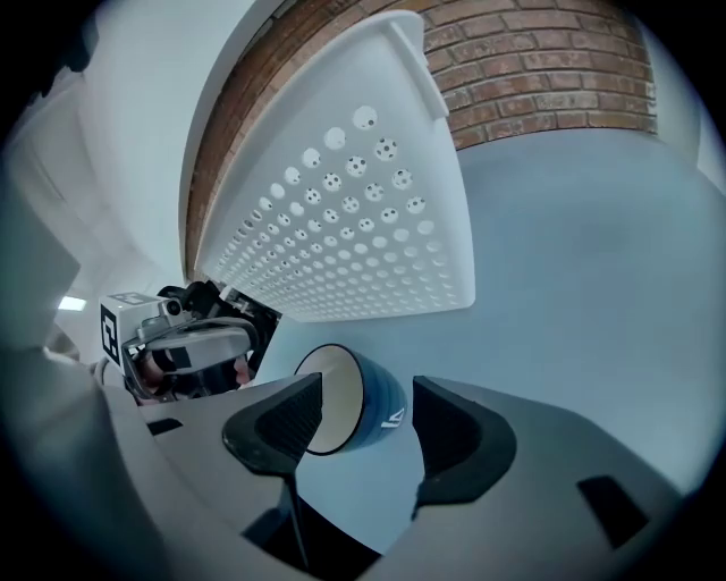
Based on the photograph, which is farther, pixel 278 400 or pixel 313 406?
pixel 313 406

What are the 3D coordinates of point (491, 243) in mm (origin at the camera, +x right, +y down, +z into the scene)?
(191, -74, 214)

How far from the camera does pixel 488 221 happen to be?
233 millimetres

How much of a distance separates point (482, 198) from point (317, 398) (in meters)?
0.392

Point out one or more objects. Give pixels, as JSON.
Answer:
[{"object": "cup", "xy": [365, 400]}]

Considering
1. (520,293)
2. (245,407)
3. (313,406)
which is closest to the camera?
(245,407)

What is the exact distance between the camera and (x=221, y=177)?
647 mm

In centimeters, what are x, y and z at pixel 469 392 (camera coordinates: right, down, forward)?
(4.9, 4.6, 6.5)

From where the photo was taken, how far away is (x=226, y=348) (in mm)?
114

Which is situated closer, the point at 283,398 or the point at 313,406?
the point at 283,398

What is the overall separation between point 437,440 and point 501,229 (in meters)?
0.284

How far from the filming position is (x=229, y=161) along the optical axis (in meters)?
0.568

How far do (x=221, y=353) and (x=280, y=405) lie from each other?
0.102m

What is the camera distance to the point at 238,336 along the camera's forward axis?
120mm

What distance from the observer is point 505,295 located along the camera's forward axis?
171 mm

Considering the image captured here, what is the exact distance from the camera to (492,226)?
0.735 ft

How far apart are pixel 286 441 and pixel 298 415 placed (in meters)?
0.013

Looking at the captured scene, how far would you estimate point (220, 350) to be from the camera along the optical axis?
11.2 cm
